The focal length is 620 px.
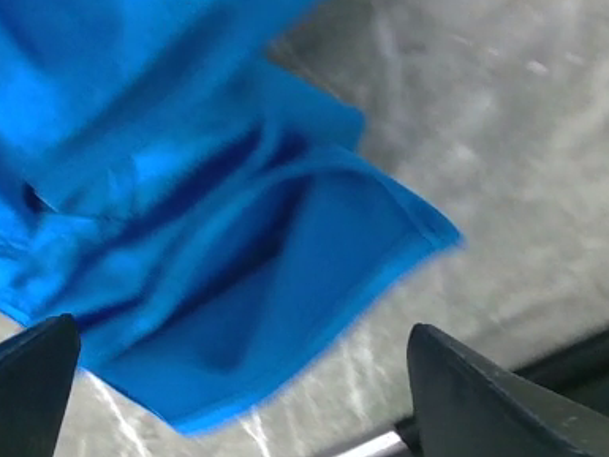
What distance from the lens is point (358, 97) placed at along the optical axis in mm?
202

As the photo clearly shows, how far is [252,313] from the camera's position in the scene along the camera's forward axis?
0.19 metres

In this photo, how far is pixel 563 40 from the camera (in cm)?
19.6

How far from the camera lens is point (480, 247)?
235mm

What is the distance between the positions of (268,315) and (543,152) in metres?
0.11

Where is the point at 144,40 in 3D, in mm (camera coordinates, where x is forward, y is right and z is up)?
(155, -40, 47)

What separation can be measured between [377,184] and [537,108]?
6.8 cm

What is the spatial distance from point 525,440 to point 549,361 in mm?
199

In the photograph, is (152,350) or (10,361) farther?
(152,350)

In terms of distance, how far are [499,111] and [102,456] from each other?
9.19 inches

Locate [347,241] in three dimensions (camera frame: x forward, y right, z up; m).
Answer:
(0.179, 0.012, -0.004)

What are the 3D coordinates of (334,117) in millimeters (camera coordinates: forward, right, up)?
(191, 9, 33)

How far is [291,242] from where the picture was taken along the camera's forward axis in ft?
0.61

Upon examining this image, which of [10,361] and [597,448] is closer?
[597,448]

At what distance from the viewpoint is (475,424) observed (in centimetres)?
10.5

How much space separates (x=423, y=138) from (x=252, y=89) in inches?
2.55

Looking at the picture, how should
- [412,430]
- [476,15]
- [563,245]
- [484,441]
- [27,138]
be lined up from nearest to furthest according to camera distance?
[484,441]
[27,138]
[476,15]
[563,245]
[412,430]

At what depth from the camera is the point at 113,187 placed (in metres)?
0.21

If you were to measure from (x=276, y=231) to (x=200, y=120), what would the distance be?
0.04 meters

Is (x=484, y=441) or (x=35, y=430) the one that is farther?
(x=35, y=430)

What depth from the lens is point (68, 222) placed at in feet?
0.71

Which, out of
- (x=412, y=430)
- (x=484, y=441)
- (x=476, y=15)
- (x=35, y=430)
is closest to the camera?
(x=484, y=441)

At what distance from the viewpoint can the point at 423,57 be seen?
0.20 meters
